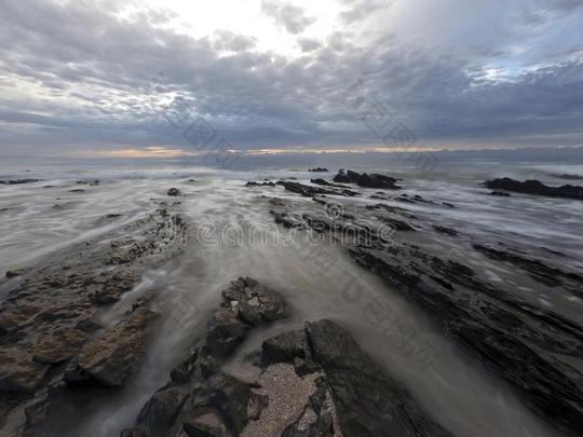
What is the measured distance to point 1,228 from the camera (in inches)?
475

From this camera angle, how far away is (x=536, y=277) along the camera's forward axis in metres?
7.88

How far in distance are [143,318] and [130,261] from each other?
362 centimetres

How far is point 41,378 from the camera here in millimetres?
3965

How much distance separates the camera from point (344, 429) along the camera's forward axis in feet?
10.1

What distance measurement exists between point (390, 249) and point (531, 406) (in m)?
5.80

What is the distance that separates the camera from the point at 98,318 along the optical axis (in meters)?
5.56

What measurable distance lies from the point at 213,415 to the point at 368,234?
30.5 ft

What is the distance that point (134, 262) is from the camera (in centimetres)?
835

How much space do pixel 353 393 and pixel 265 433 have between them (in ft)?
3.70

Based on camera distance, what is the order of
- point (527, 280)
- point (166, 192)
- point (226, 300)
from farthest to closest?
point (166, 192)
point (527, 280)
point (226, 300)

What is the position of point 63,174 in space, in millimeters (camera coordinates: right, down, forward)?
(-37320, -7199, 47698)

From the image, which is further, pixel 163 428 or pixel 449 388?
pixel 449 388

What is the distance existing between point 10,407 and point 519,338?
7.58m

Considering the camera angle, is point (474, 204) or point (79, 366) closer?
point (79, 366)

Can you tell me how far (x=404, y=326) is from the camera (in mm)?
5753

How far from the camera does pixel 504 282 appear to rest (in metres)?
7.55

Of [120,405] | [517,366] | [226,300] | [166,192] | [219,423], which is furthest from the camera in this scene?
[166,192]

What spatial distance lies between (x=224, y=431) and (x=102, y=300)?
4464mm

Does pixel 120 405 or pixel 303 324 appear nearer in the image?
pixel 120 405

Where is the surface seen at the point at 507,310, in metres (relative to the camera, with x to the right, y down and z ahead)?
(4.40, 1.87, 6.12)

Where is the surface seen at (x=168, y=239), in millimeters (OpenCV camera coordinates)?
(-4469, 752, 10704)

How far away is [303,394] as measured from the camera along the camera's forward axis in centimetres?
357
